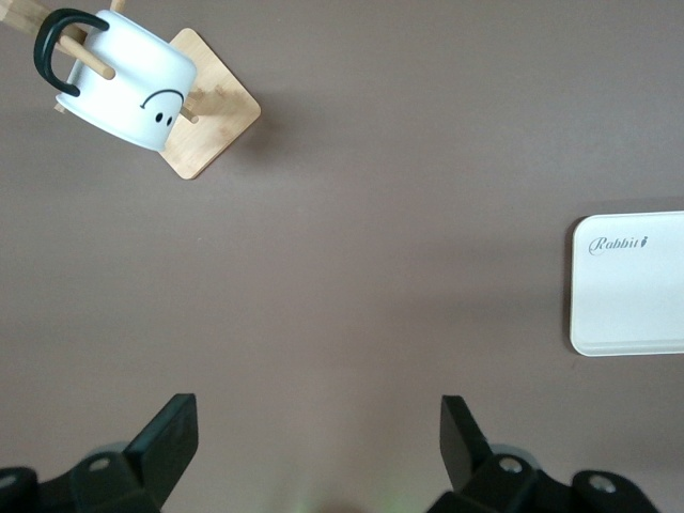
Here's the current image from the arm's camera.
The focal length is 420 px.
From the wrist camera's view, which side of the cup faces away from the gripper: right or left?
left
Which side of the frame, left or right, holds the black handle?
left
